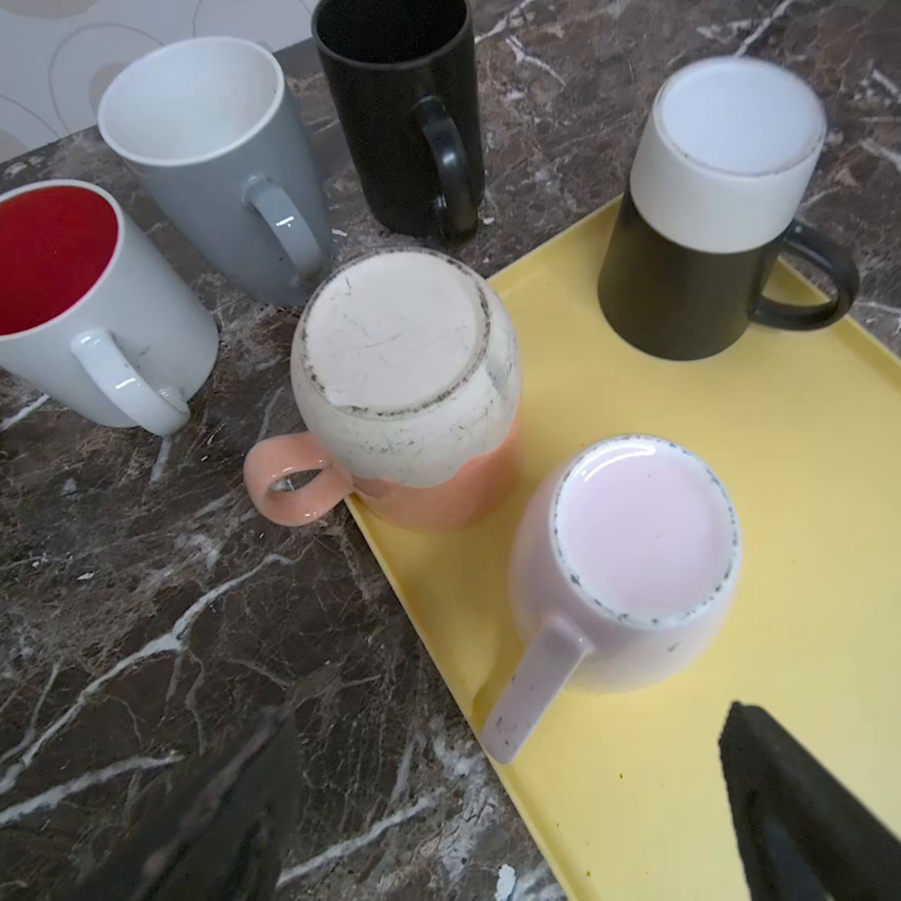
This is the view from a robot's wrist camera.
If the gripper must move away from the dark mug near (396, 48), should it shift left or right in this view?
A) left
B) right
B

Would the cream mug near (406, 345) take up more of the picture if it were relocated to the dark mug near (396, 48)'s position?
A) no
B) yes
A

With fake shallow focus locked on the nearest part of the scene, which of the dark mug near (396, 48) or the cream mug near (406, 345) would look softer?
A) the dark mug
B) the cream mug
A

